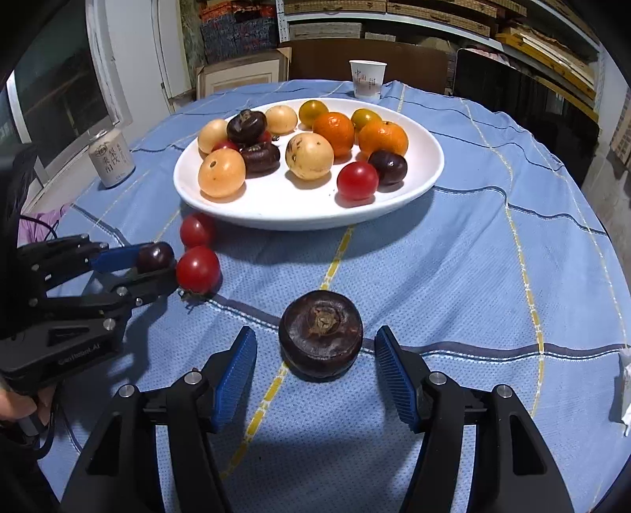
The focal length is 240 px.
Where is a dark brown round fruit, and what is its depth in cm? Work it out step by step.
Pixel: (320, 330)
Opposite edges: (307, 292), (335, 376)
Apparent size = √((335 - 307)² + (376 - 292)²) = 89 px
Real size ≈ 4.2 cm
Depth = focal length · real size / apparent size = 240 · 4.2 / 89 = 11.3 cm
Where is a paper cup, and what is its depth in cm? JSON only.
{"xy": [366, 72], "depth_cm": 33.8}
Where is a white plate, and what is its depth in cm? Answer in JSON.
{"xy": [272, 202], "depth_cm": 18.4}
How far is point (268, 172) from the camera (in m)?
0.211
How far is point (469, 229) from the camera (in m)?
0.162
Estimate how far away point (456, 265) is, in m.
0.148
